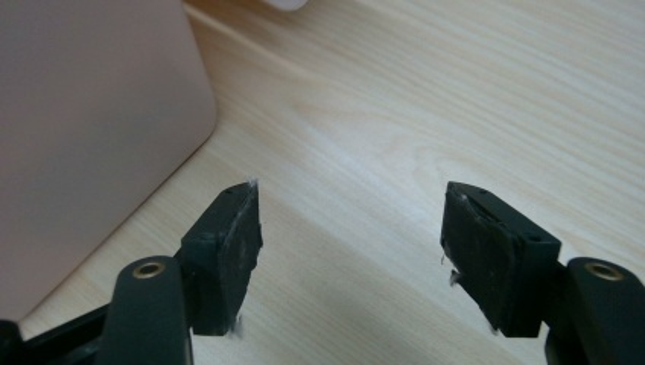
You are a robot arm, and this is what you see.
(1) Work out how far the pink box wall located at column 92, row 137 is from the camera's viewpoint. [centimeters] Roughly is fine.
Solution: ~12 cm
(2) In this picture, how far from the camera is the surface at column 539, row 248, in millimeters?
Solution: ~66 mm
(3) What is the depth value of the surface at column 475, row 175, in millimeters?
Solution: ~181 mm
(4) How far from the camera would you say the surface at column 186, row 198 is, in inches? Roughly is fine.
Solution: ~7 in
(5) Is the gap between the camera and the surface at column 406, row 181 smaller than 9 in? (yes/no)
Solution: yes
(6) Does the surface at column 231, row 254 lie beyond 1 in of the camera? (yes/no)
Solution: yes
